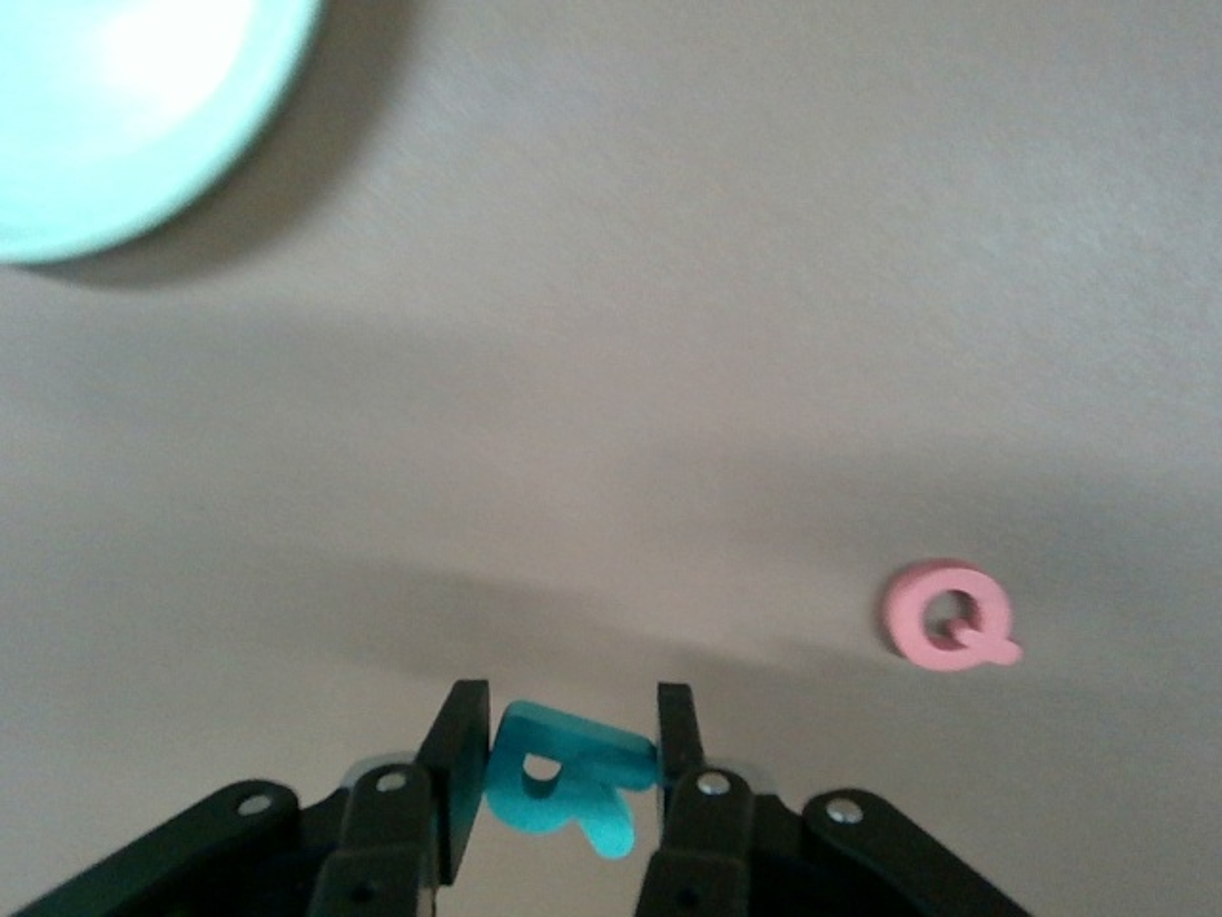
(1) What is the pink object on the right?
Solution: A letter Q
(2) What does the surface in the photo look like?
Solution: It is a plain, smooth greyish-beige surface with soft shadows across it.
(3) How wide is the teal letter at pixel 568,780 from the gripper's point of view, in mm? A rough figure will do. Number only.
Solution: 28
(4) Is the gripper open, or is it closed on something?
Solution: Closed on a teal letter R
